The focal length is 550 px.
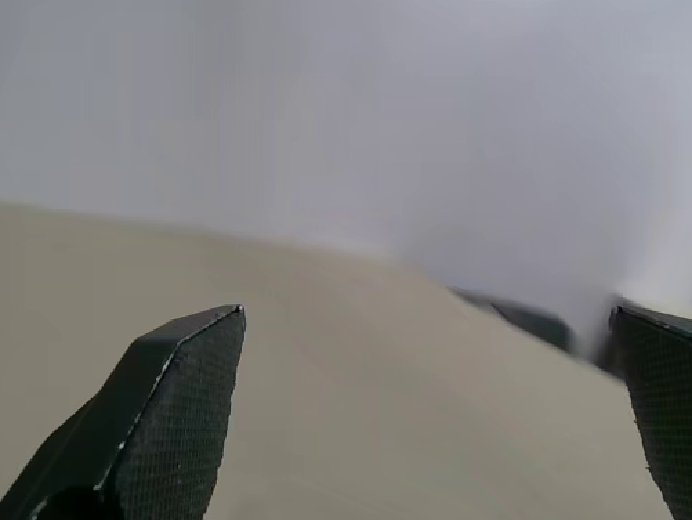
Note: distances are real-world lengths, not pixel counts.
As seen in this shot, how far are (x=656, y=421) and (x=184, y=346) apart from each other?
7.3 centimetres

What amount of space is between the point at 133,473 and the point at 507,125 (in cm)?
86.4

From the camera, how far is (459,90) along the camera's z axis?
812mm

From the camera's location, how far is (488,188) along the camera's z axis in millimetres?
872

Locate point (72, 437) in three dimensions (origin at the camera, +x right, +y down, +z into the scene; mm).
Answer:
(-31, 20, 62)

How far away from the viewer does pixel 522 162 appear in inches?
34.30

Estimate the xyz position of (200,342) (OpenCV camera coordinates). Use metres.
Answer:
(-0.021, 0.012, 0.081)

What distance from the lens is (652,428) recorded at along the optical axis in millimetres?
84

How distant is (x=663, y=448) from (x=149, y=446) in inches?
2.93

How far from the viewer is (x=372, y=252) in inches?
33.61

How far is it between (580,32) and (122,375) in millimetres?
923

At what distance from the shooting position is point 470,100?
820mm

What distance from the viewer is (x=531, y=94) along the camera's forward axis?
0.838m

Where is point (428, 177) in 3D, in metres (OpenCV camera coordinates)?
(0.128, -0.126, 0.840)

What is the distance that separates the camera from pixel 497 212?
0.891 metres

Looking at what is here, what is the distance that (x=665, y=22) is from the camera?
33.12 inches
